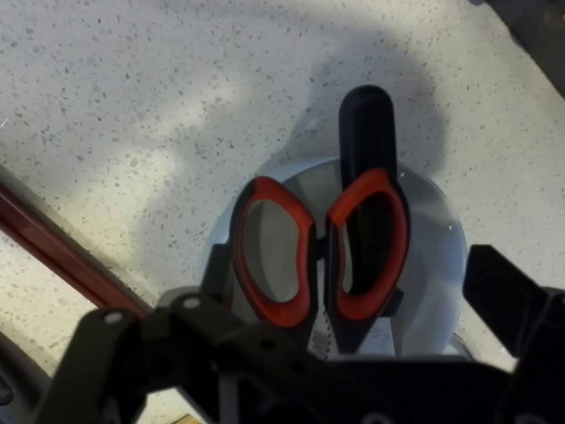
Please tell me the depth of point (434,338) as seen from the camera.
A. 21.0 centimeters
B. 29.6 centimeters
B. 29.6 centimeters

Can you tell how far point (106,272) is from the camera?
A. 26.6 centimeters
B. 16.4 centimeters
A. 26.6 centimeters

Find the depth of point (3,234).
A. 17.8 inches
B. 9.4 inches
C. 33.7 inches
B. 9.4 inches

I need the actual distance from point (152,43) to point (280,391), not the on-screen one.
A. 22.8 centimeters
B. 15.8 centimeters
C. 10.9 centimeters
A. 22.8 centimeters

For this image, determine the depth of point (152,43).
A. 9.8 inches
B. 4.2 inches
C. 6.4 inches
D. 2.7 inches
A. 9.8 inches

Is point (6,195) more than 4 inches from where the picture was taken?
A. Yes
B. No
A. Yes

